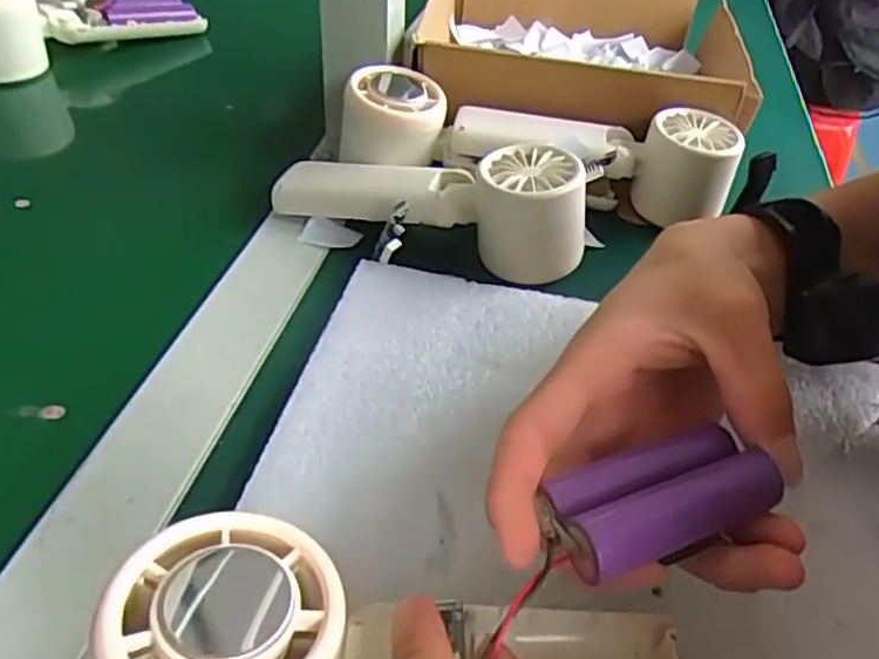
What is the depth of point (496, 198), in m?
0.36
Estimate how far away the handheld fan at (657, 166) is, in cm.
43.3
